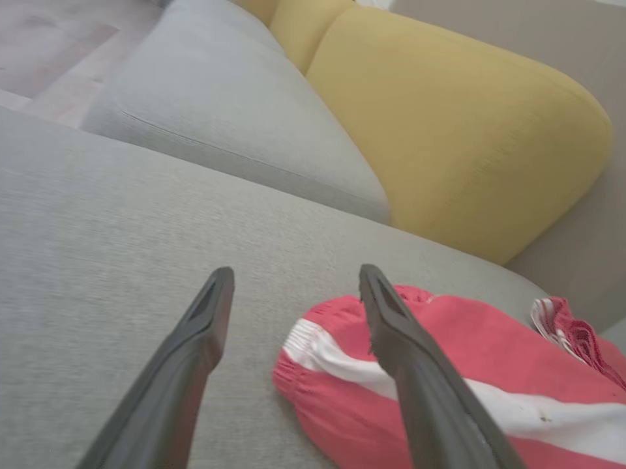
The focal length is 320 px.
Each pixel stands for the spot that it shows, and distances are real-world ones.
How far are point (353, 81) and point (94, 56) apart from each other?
117.1 centimetres

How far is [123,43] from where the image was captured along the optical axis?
5.465 feet

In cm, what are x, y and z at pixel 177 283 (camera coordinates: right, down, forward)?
(-8.4, 3.1, 19.2)

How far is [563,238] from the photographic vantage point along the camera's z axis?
2.322 ft

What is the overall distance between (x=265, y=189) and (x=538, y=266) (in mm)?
684

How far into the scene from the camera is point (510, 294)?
46.5 cm

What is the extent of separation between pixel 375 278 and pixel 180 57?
2.342 feet

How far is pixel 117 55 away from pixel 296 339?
6.068ft

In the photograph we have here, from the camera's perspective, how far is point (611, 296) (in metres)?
0.66

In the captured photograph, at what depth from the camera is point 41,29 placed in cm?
131.0

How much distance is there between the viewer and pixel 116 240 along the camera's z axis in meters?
0.20

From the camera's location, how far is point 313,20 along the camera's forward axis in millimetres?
1527

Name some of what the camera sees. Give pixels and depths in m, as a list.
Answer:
- garment (497, 352): 0.181 m

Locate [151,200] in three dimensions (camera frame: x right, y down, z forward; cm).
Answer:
(-12.8, -2.7, 24.6)

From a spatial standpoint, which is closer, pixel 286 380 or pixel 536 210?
pixel 286 380

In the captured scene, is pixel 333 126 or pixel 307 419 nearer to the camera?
pixel 307 419

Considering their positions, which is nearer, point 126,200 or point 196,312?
point 196,312

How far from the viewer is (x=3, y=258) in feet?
0.50
